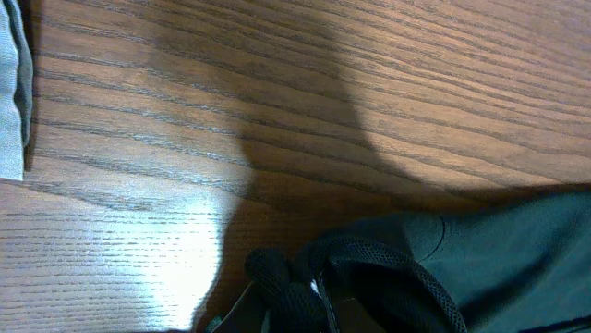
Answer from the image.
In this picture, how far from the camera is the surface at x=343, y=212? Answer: Its depth is about 19.3 cm.
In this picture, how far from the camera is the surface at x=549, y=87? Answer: Its depth is about 22.1 cm.
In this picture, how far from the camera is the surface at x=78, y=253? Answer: Its depth is about 15.1 cm.
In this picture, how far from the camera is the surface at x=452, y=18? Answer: Its depth is about 18.2 cm.
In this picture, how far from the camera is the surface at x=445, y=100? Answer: Its depth is about 19.5 cm.
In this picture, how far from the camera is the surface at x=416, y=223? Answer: Its depth is about 19.6 cm.
